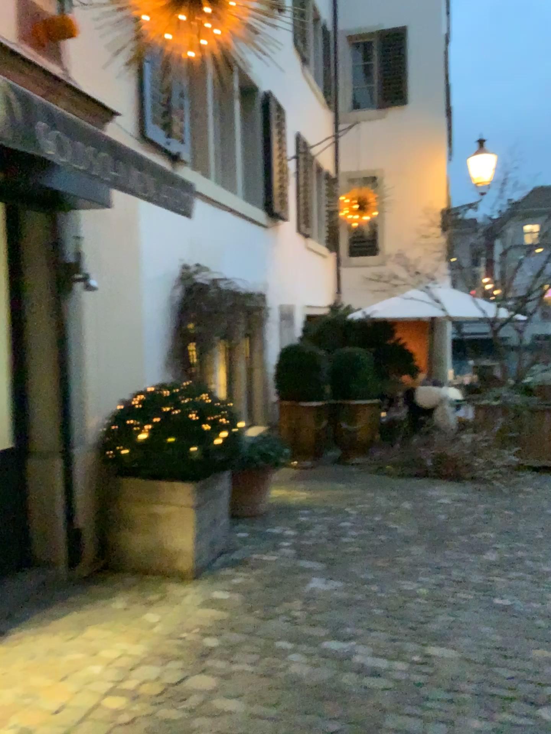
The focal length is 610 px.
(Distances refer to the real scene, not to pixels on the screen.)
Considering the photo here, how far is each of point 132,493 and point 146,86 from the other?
2.78 metres

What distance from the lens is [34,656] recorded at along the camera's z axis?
2564 mm

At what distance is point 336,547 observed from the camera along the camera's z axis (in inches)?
162

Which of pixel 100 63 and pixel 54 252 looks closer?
pixel 54 252

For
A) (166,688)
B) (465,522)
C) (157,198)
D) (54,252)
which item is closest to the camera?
(166,688)

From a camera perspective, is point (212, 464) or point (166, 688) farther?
point (212, 464)

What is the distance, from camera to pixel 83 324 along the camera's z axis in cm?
365

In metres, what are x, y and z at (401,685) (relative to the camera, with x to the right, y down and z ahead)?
(0.51, 1.31, 2.45)

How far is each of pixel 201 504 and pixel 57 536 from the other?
828 millimetres

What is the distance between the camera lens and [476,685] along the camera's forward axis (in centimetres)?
246

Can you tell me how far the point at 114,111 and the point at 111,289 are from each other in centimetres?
111

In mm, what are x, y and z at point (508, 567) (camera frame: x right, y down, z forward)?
(1441, 1288, 3777)

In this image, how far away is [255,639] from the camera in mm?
2785

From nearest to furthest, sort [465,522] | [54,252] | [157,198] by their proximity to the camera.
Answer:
[157,198]
[54,252]
[465,522]

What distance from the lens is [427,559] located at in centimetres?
394

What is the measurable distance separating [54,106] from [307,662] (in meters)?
2.56

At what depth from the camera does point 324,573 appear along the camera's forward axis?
3.64m

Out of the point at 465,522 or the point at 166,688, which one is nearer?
the point at 166,688

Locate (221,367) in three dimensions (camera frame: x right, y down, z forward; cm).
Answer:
(-42, 6, 488)

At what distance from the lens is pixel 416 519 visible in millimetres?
4879

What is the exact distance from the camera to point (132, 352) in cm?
424

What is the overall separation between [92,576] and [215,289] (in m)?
2.28

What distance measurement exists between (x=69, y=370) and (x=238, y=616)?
64.7 inches
